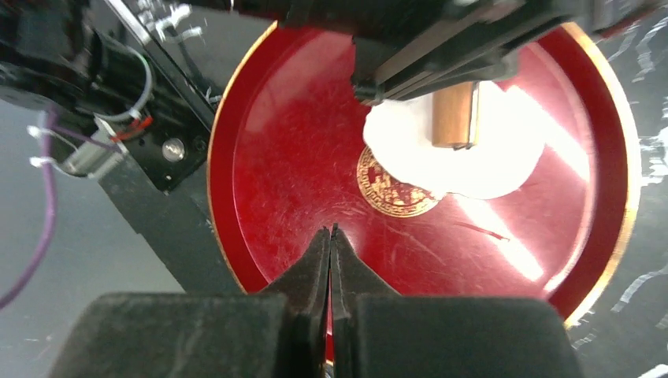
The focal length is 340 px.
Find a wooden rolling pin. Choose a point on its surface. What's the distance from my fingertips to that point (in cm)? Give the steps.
Where the fingertips would meet: pixel (316, 233), depth ≈ 14.9 cm
Wooden rolling pin: pixel (455, 98), depth ≈ 22.4 cm
Forward = object depth − fingertip depth = 22.4 − 14.9 = 7.5 cm
Right of the fingertips ≈ 8.7 cm
Down from the fingertips ≈ -7.9 cm
Straight-line distance = √(forward² + right² + down²) = √(7.5² + 8.7² + (-7.9)²) = 13.9 cm
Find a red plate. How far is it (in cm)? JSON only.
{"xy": [532, 243], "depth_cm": 25.0}
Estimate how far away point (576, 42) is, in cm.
23.4
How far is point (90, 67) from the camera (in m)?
0.22
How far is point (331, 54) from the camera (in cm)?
28.2
